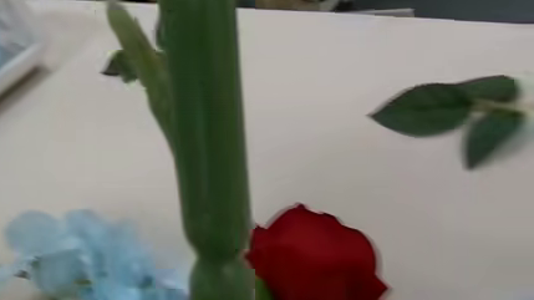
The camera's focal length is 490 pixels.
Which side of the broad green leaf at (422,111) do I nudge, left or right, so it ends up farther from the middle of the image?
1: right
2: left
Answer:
2
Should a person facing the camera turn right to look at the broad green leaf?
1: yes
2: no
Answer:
2
